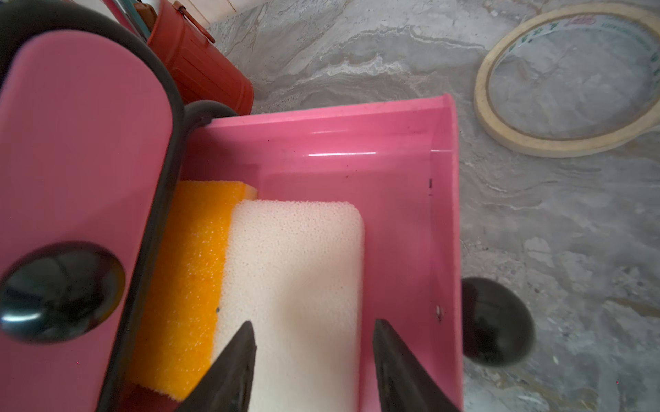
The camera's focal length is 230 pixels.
In the left-right direction, the tape roll is displaced from the claw by 6.4 inches to the right.
In the left-right direction, the white sponge @ [292, 271] is displaced from the claw by 0.5 inches to the left.
In the left-right direction, the pink drawer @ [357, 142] is displaced from the claw by 0.8 inches to the right.
In the left-right direction, the orange sponge @ [192, 277] is displaced from the claw by 2.8 inches to the left.
In the pointing direction, the distance still to close between the jaws and the pink drawer is 2.6 inches.
Seen from the wrist camera, the tape roll sits off the gripper axis vertically, at 3.5 inches up.
Pointing the TCP at the white sponge @ [292, 271] means moving it in the image up.
Along the gripper's pointing direction, the orange sponge @ [192, 277] lies ahead of the fingertips by 1.5 inches.
